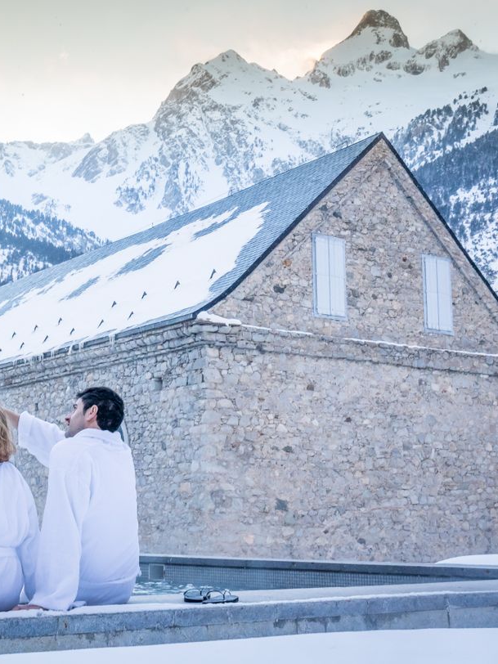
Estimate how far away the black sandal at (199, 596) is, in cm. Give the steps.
Edge pixels: (183, 592), (213, 592)
Physical span ≈ 17.0 cm
Span in pixels = 213 − 183 = 30 px
Focal length ≈ 970 px
Depth = focal length × physical span / span in pixels = 970 × 17.0 / 30 = 549.7 cm
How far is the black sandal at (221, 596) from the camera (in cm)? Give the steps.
Edge pixels: (204, 598), (239, 598)
Physical span ≈ 19.8 cm
Span in pixels = 239 − 204 = 35 px
Depth = focal length × physical span / span in pixels = 970 × 19.8 / 35 = 548.7 cm
